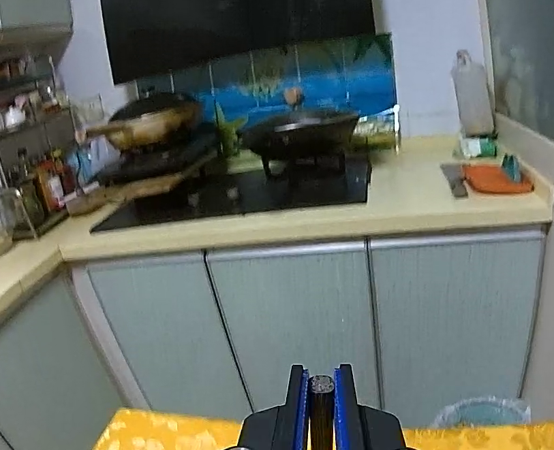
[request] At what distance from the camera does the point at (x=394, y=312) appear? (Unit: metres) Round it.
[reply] Its depth is about 0.89 m.
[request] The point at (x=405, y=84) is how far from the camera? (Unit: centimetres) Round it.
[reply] It's about 122 cm away.
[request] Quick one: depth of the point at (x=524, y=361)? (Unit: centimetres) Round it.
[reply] 86 cm.
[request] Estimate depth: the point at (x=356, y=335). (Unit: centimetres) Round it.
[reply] About 93 cm from the camera.
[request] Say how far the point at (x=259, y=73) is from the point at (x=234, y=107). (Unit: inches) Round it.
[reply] I get 6 in.
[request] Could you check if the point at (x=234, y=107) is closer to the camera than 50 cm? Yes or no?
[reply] no
